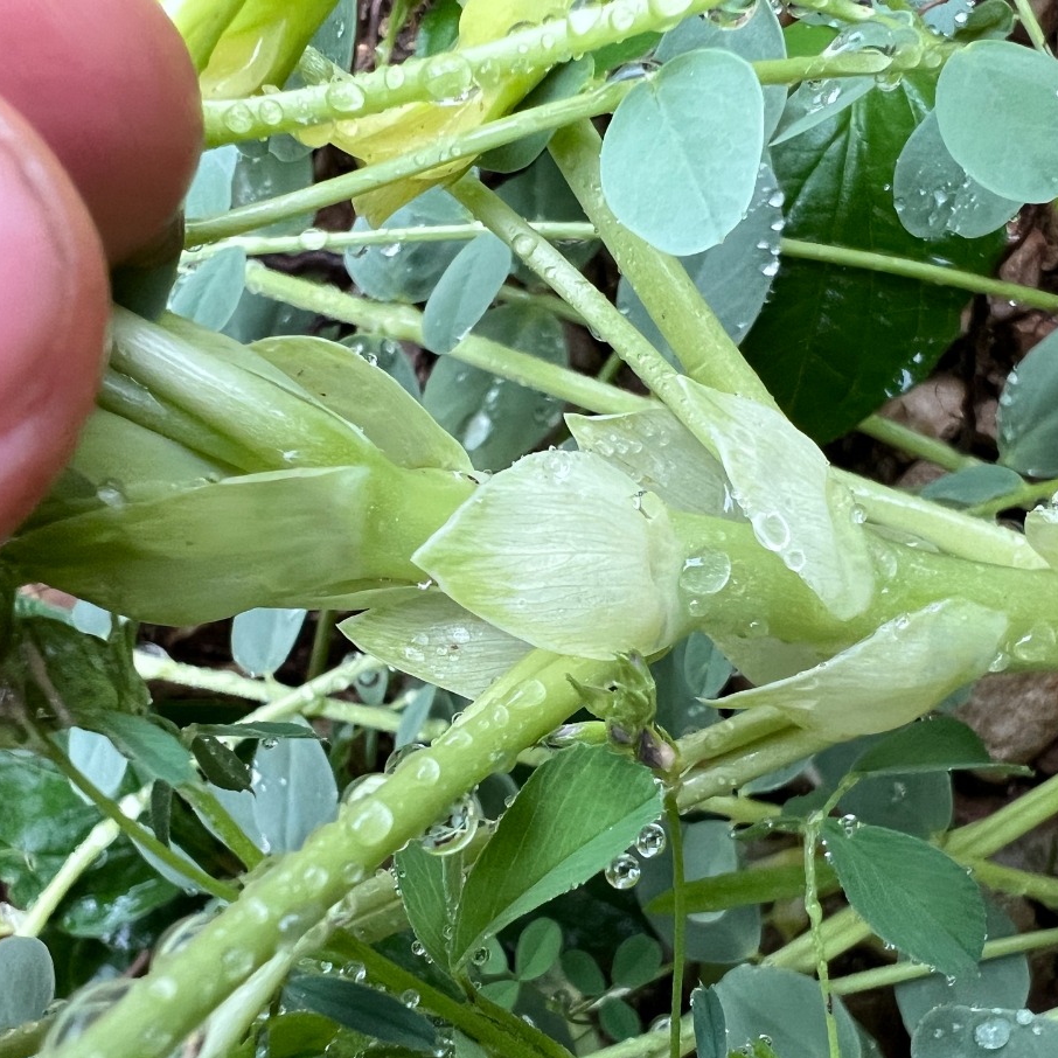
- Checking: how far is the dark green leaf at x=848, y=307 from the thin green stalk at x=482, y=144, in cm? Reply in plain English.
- A string stretched from the dark green leaf at x=848, y=307 to the thin green stalk at x=482, y=144 would measure 3.2 cm.
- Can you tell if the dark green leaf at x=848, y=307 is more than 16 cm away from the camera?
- no
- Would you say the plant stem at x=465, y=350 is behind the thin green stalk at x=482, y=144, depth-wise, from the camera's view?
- yes
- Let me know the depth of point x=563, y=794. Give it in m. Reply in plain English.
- In this image, the depth of point x=563, y=794 is roughly 0.055 m.
